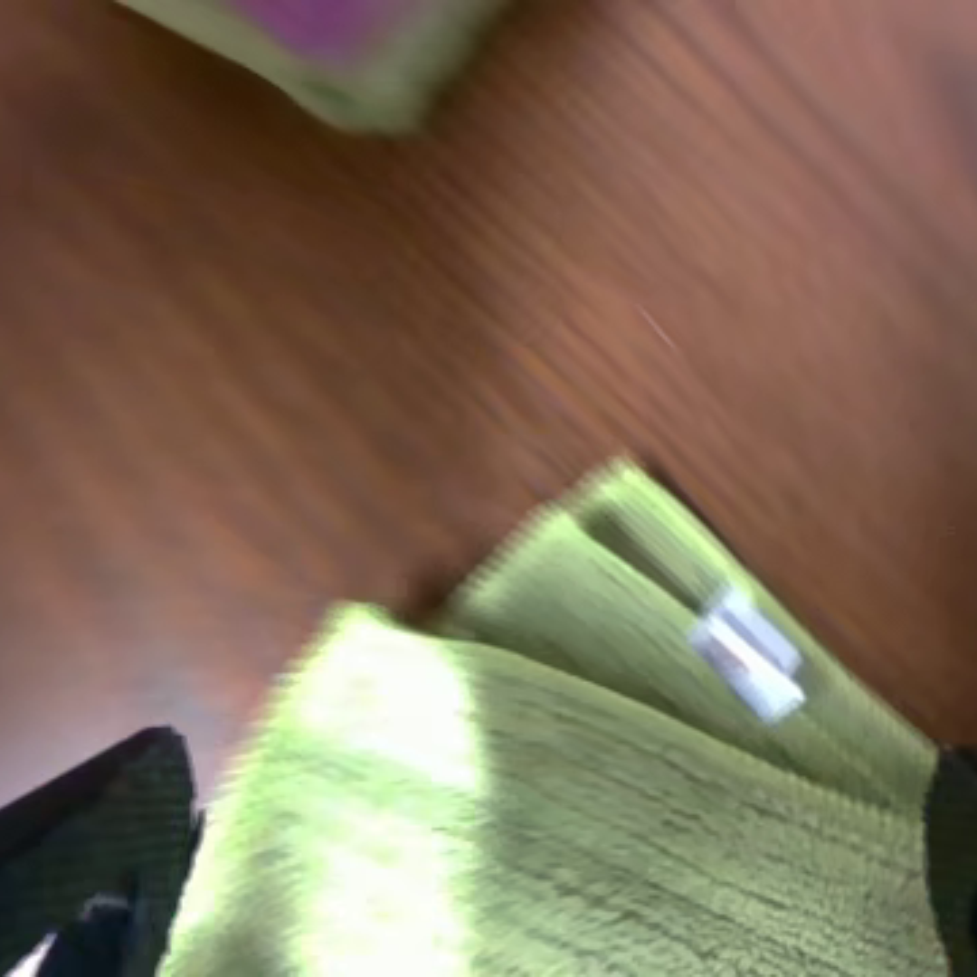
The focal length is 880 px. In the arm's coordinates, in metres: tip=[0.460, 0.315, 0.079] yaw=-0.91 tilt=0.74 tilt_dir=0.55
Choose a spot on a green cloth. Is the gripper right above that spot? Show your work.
Green cloth: at (516, 804)
Going straight down, the gripper lands at: (517, 791)
Offset right in the image ≈ 0.000 m
Offset up in the image ≈ -0.003 m
Image right, in the arm's axes = (cos(yaw), sin(yaw)) = (cos(-0.91), sin(-0.91)) = (0.614, -0.790)
Image up, in the arm's axes = (-sin(yaw), cos(yaw)) = (0.790, 0.614)
Move = offset right · image right + offset up · image up = 0.000 · (0.614, -0.790) + (-0.003) · (0.790, 0.614) = (-0.002, -0.002) m
Goal = tip + move = (0.460, 0.315) + (-0.002, -0.002) = (0.458, 0.313) m
Distance to move = √((-0.002)² + (-0.002)²) = 0.003 m
Lined up (within 0.02 m)? 0.003 < 0.02, so yes
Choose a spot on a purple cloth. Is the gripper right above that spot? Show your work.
Purple cloth: at (329, 39)
Going straight down, the gripper lands at: (517, 791)
Offset right in the image ≈ -0.041 m
Offset up in the image ≈ 0.138 m
Image right, in the arm's axes = (cos(yaw), sin(yaw)) = (cos(-0.91), sin(-0.91)) = (0.614, -0.790)
Image up, in the arm's axes = (-sin(yaw), cos(yaw)) = (0.790, 0.614)
Move = offset right · image right + offset up · image up = -0.041 · (0.614, -0.790) + 0.138 · (0.790, 0.614) = (0.084, 0.117) m
Goal = tip + move = (0.460, 0.315) + (0.084, 0.117) = (0.544, 0.432) m
Distance to move = √(0.084² + 0.117²) = 0.144 m
Lined up (within 0.02 m)? 0.144 ≥ 0.02, so no
